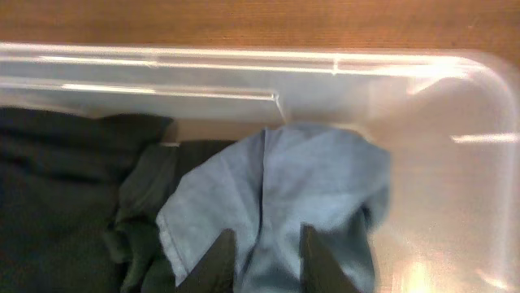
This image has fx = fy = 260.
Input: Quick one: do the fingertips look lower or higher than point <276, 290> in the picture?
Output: Higher
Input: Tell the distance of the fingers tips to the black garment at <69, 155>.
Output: Around 20 centimeters
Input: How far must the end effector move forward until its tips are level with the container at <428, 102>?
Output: Around 16 centimeters
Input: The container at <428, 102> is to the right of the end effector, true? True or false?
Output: True
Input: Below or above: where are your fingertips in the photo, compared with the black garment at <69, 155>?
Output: Below
